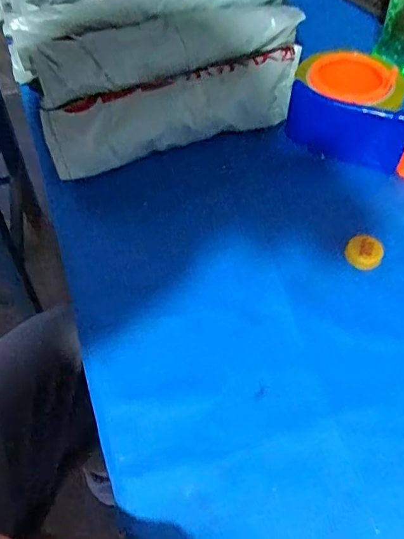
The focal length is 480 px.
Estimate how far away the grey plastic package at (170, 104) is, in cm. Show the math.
Opposite edges: (47, 148), (292, 84)
Actual size ≈ 24.8 cm
Size in pixels = √((292 − 47)² + (148 − 84)²) = 253 px
Distance = focal length × actual size ÷ size in pixels = 480 × 24.8 ÷ 253 = 47.1 cm
